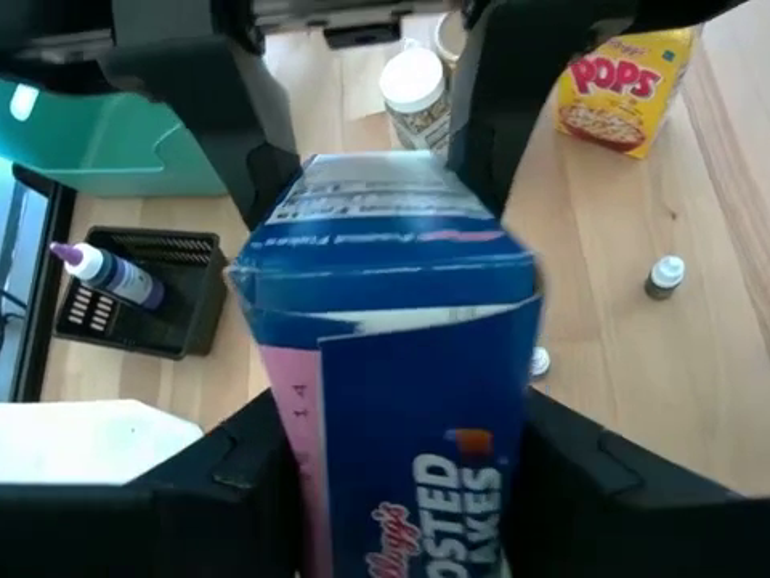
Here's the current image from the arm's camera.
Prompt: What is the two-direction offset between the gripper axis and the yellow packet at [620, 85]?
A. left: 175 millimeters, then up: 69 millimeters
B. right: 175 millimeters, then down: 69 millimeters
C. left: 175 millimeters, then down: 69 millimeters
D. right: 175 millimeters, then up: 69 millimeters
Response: D.

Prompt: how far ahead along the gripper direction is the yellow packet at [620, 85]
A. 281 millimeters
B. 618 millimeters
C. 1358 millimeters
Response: A.

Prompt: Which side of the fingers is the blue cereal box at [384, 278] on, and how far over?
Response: Left: 5 millimeters.

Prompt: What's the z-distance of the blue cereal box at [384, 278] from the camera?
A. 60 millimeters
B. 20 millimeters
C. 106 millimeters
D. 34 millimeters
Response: A.

